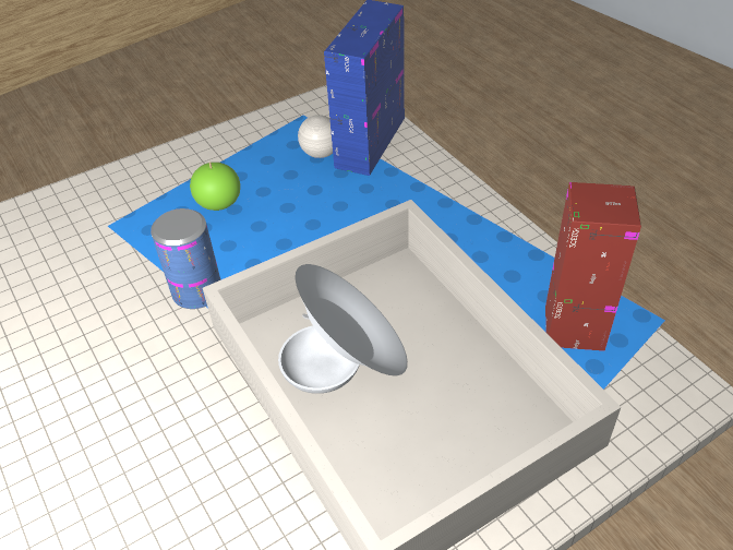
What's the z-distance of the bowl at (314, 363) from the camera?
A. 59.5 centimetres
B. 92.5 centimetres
B
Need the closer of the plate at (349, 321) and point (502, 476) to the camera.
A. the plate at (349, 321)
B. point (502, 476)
B
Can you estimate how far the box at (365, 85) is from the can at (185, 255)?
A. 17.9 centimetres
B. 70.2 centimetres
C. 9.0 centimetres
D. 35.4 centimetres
D
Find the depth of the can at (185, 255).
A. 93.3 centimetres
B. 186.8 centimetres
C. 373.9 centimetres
A
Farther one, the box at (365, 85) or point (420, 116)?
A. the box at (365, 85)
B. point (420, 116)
B
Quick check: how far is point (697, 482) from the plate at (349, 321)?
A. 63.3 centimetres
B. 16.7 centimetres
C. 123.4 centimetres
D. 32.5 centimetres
C
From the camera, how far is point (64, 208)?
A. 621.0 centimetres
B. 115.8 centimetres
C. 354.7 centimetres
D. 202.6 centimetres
B
